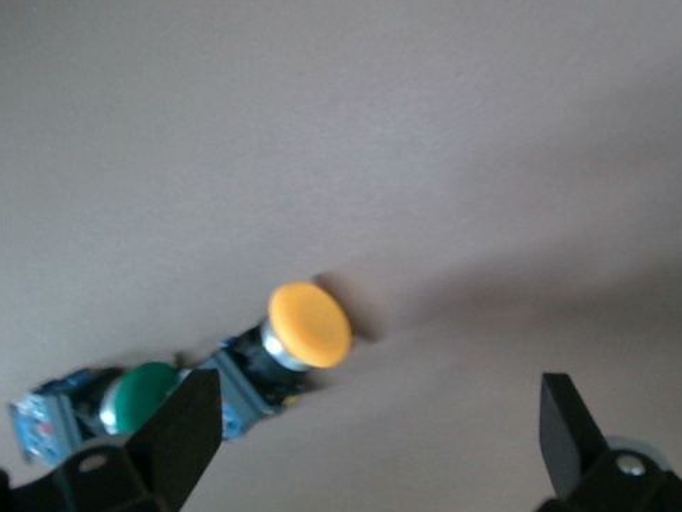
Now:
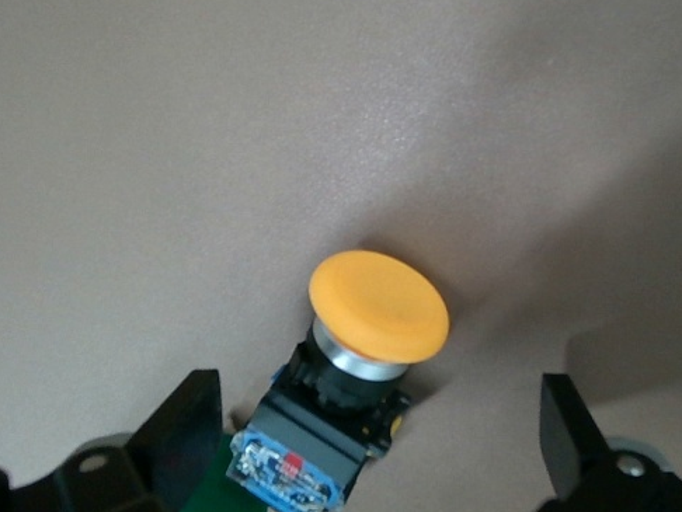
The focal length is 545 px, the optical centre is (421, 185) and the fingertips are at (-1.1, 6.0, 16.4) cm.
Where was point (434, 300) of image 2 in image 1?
[343, 331]
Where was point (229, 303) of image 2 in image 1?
[207, 281]
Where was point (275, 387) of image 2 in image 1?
[223, 350]
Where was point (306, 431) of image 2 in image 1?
[234, 384]
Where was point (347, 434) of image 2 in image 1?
[260, 395]
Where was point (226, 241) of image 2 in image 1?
[220, 243]
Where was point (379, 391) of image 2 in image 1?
[289, 376]
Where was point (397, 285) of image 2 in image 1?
[323, 316]
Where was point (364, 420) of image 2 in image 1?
[274, 390]
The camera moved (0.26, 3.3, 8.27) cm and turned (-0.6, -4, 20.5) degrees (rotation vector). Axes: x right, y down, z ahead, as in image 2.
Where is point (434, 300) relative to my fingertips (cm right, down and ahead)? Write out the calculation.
In image 1: (343, 331)
Lens distortion: small
With the camera's turn undone = (343, 331) rotated by (0.6, 4, -20.5) degrees = (435, 336)
Disparity in y = 336 − 300 = 36 px
Pixels from centre = 336 − 185 = 151 px
Depth = (focal length × move down − pixels from centre × move ahead) / disparity = (545 × 3.3 − 151 × 8.27) / 36 = (1798.5 − 1248.77) / 36 = 549.73 / 36 = 15.3 cm
Right of the camera = (x − centre x) × depth / focal length = (434 − 421) × 15.3 / 545 = 0.4 cm
Down from the camera = (y − centre y) × depth / focal length = (300 − 185) × 15.3 / 545 = 3.2 cm
Offset = (right, down, depth) − fingertips = (0.4, 3.2, 15.3) − (-1.1, 6.0, 16.4) = (1.5, -2.8, -1.1) cm
Would the fingertips close on that exact spot? no
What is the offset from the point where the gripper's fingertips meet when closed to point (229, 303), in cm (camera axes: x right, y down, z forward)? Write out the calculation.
In image 1: (207, 281)
Lens distortion: small
With the camera's turn undone = (207, 281) rotated by (0.6, 4, -20.5) degrees = (294, 334)
Disparity in x = 294 − 229 = 65 px
Pixels from centre = 294 − 421 = -127 px
Depth = (focal length × move right − pixels from centre × move ahead) / disparity = (545 × 0.26 − (-127) × 8.27) / 65 = (141.7 − (-1050.29)) / 65 = 1191.99 / 65 = 18.3 cm
Right of the camera = (x − centre x) × depth / focal length = (229 − 421) × 18.3 / 545 = -6.4 cm
Down from the camera = (y − centre y) × depth / focal length = (303 − 185) × 18.3 / 545 = 4.0 cm
Offset = (right, down, depth) − fingertips = (-6.4, 4.0, 18.3) − (-1.1, 6.0, 16.4) = (-5.3, -2.0, 1.9) cm
Would the fingertips close on that exact spot? no
